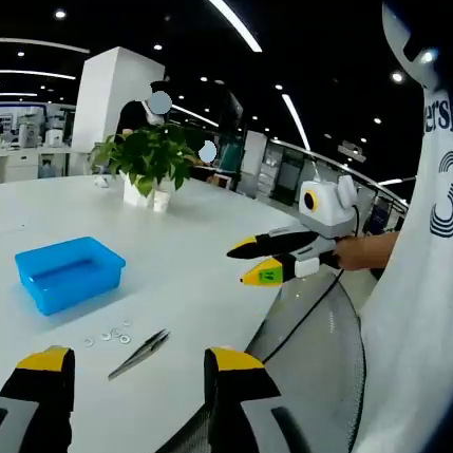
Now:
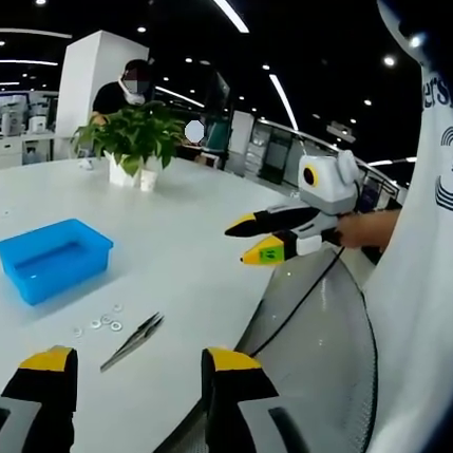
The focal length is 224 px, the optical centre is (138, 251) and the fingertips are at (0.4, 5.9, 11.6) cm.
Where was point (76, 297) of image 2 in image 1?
[89, 310]
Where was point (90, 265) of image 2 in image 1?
[102, 281]
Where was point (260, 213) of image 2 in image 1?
[261, 236]
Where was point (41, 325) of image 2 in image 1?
[54, 334]
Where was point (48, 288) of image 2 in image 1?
[62, 301]
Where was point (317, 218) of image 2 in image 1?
[316, 241]
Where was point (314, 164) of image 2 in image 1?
[314, 189]
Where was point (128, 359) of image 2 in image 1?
[134, 369]
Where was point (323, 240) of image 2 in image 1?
[321, 262]
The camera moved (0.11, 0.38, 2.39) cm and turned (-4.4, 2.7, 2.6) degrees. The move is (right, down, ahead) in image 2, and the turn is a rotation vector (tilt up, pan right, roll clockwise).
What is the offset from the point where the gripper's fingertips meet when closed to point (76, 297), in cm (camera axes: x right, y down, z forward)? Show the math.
Match in image 1: (89, 310)
Lens distortion: small
Corrected for the turn = (89, 310) rotated by (4.4, -2.7, -2.6) degrees = (81, 295)
Shift in x = 81 - 76 = 5 px, too small to triangulate
Depth by eye ≈ 31.8 cm
Right of the camera ≈ -9.1 cm
Down from the camera ≈ 6.7 cm
From the fingertips = (right, down, depth) - fingertips = (-9.1, 6.7, 31.8) - (0.4, 5.9, 11.6) = (-9.5, 0.8, 20.2) cm
Between the fingers? no
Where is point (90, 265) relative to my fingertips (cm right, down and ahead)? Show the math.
Match in image 1: (102, 281)
Lens distortion: small
Corrected for the turn = (102, 281) rotated by (4.4, -2.7, -2.6) degrees = (92, 266)
Shift in x = 92 - 90 = 2 px, too small to triangulate
Depth by eye ≈ 34.4 cm
Right of the camera = (x - centre x) × depth / focal length = (90 - 138) × 34.4 / 224 = -7.4 cm
Down from the camera = (y - centre y) × depth / focal length = (265 - 251) × 34.4 / 224 = 2.1 cm
From the fingertips = (right, down, depth) - fingertips = (-7.4, 2.1, 34.4) - (0.4, 5.9, 11.6) = (-7.8, -3.8, 22.8) cm
Between the fingers? no
